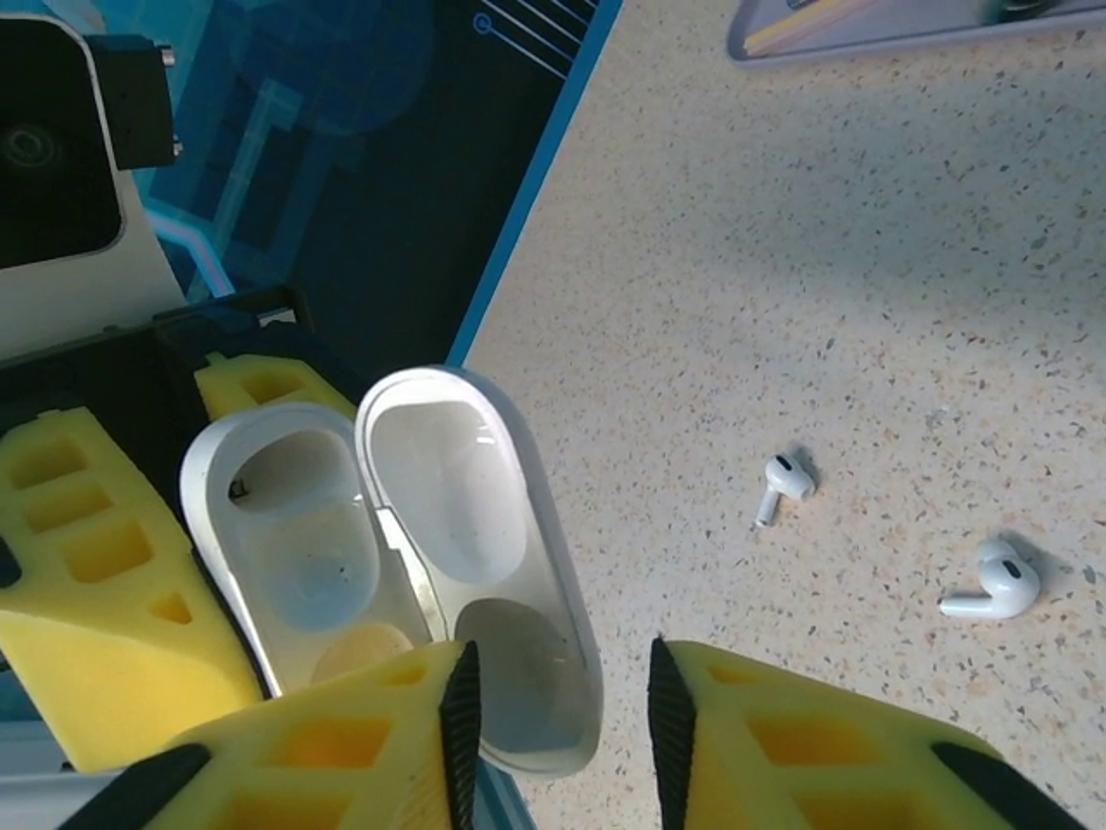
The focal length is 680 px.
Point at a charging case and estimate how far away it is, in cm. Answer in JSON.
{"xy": [374, 536], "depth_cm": 10.5}
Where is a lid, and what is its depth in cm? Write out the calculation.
Location: (446, 450)
Edge pixels: (408, 371), (583, 764)
Apparent span = sqrt((583 - 408)^2 + (764 - 371)^2) = 430 px
True span ≈ 6.0 cm
Distance = focal length * true span / apparent span = 680 * 6.0 / 430 = 9.5 cm
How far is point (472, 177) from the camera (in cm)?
67.6
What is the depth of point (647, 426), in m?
0.39
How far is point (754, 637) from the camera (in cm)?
28.9
